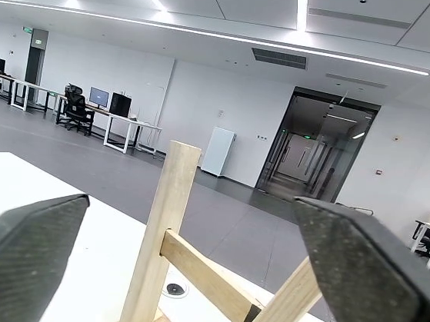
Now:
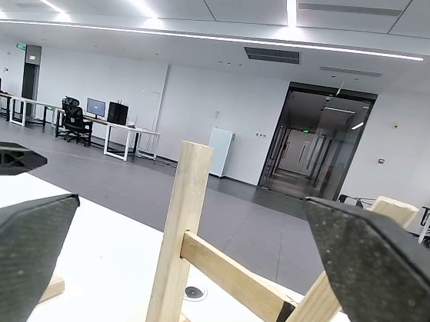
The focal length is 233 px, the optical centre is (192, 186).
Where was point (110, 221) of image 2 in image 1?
[100, 213]
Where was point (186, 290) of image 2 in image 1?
[168, 287]
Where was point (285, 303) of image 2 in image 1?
[252, 306]
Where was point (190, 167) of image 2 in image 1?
[176, 166]
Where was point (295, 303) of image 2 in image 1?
[262, 307]
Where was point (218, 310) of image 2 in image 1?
[198, 308]
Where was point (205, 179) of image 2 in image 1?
[191, 179]
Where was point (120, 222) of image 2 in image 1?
[110, 215]
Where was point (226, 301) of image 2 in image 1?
[206, 300]
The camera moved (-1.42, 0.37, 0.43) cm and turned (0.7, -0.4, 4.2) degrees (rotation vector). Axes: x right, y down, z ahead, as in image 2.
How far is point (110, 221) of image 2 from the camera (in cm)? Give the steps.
Same point in image 1: (100, 213)
Lens distortion: small
With the camera's turn undone = (100, 213) rotated by (-0.7, 0.4, -4.2) degrees = (104, 222)
Shift in x = 104 - 110 = -6 px, too small to triangulate
Depth ~ 53.9 cm
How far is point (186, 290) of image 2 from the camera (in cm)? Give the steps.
Same point in image 1: (168, 287)
Lens distortion: small
With the camera's turn undone = (168, 287) rotated by (-0.7, 0.4, -4.2) degrees = (177, 292)
Shift in x = 177 - 186 = -9 px, too small to triangulate
Depth ~ 36.7 cm
